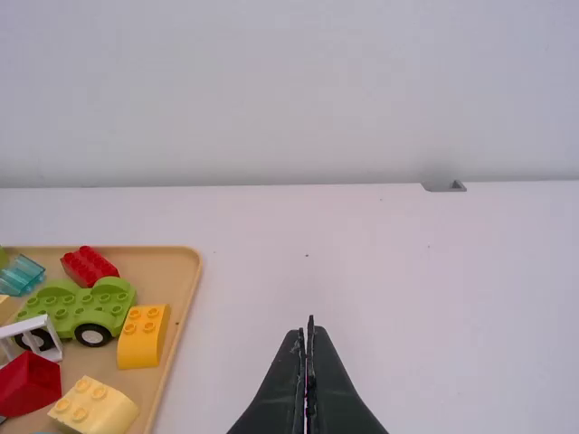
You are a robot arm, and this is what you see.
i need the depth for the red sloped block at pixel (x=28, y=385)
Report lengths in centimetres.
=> 24.5 cm from the camera.
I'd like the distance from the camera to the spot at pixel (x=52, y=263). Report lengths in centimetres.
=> Looks like 39.8 cm.
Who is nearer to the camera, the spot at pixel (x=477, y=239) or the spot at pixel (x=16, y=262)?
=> It's the spot at pixel (x=16, y=262).
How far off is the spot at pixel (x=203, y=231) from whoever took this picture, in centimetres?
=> Depth: 45.6 cm.
